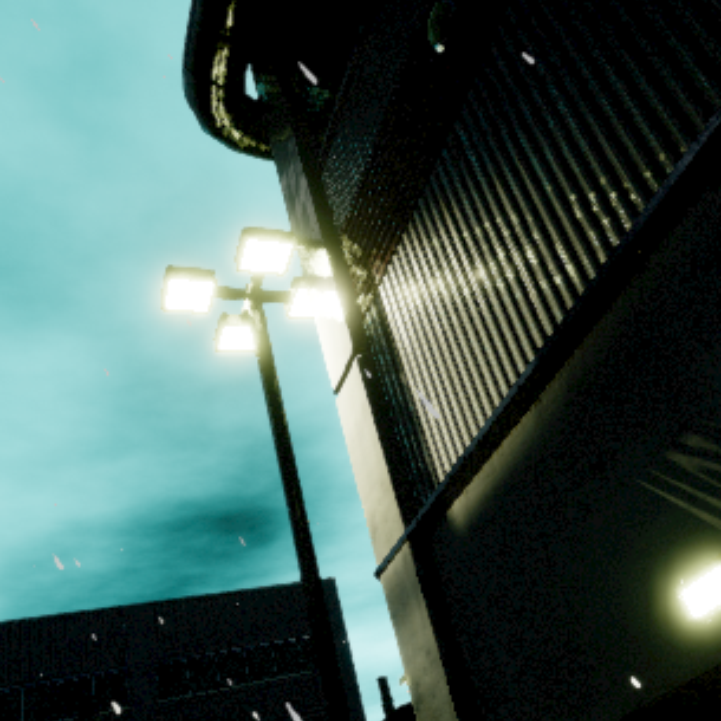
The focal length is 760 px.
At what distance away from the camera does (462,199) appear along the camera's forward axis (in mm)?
7414

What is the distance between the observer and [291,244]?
1100 cm

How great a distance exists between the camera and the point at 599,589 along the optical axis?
5.33m

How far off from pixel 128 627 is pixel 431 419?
91.7ft

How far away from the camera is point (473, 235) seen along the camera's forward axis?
7.19 metres

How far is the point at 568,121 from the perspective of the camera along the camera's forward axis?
5843 millimetres

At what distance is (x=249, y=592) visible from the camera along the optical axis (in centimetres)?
3451

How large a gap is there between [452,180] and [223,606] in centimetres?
2978

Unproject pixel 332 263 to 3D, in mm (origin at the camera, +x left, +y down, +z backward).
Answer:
(304, -1277, -10268)

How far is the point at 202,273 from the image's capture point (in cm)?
1128

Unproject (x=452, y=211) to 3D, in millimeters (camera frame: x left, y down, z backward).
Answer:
(-954, -1490, -7589)

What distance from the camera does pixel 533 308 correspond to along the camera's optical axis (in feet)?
20.4

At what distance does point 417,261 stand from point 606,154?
3159mm

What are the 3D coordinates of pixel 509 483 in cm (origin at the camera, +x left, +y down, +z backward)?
(-133, 107, -651)

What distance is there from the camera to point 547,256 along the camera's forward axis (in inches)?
239

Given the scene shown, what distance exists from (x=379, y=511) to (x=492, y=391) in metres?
2.53

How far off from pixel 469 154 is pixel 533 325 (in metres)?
2.02

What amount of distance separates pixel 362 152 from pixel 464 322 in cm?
349
